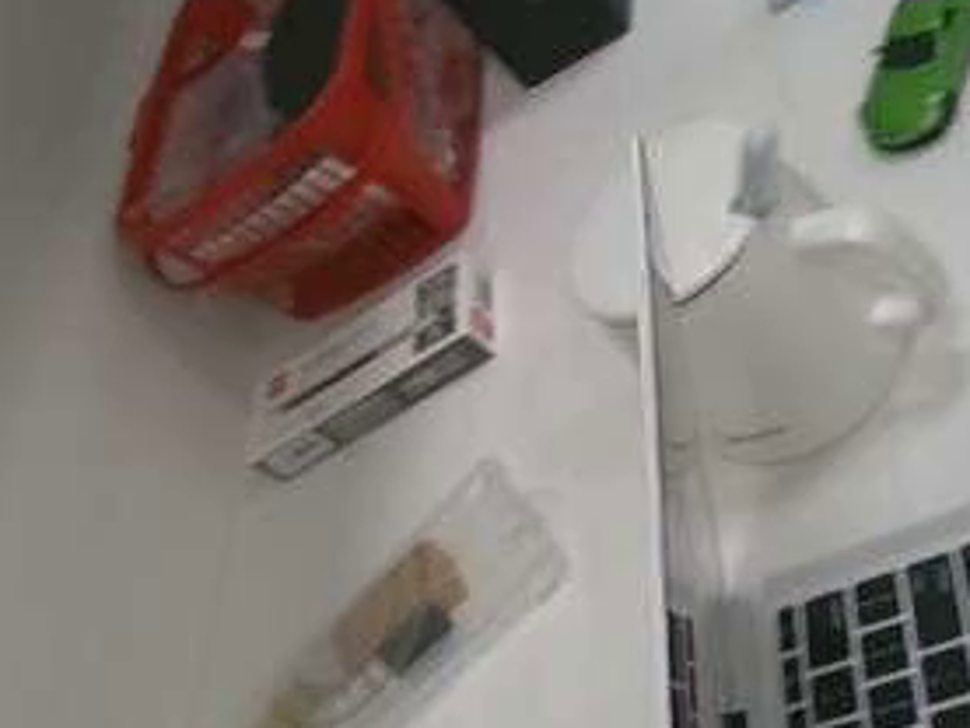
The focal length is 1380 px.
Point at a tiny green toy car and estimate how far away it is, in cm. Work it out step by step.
Pixel: (940, 26)
Endpoints: (885, 40), (968, 70)
Apparent size = √((968 - 885)² + (70 - 40)²) = 88 px
Actual size ≈ 3.7 cm
Depth = focal length · actual size / apparent size = 1380 · 3.7 / 88 = 58.0 cm
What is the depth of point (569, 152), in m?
0.709
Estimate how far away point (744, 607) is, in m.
0.477
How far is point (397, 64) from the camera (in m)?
0.687
